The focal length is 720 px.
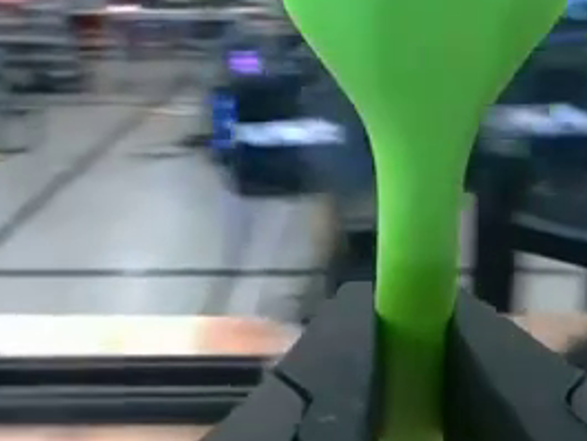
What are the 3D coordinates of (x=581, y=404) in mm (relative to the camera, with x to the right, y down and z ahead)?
(28, 18, 67)

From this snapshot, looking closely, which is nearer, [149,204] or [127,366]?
[127,366]

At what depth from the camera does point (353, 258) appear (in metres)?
0.511

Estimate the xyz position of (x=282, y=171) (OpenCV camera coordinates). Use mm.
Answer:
(-5, -25, 366)

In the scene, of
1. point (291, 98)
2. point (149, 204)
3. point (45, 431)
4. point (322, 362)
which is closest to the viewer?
point (322, 362)

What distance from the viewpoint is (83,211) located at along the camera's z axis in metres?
3.562

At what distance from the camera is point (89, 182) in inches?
156.54

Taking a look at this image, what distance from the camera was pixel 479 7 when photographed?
0.076m

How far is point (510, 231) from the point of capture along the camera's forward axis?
2.850ft

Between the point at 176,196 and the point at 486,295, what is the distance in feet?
9.680

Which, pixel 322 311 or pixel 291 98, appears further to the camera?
pixel 291 98

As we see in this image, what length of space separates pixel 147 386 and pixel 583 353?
36.2cm

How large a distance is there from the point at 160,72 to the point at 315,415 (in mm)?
5123

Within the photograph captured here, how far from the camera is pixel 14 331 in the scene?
2.340ft

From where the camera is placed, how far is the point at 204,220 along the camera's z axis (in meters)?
3.456

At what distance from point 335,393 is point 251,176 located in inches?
11.88

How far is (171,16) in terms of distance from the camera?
4896mm

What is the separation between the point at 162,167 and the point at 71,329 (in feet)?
11.652

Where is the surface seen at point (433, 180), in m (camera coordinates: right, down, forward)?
(0.017, -0.005, 0.085)

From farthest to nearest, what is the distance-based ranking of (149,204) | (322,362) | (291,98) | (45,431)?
(149,204)
(45,431)
(291,98)
(322,362)

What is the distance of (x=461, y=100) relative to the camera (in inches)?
3.20
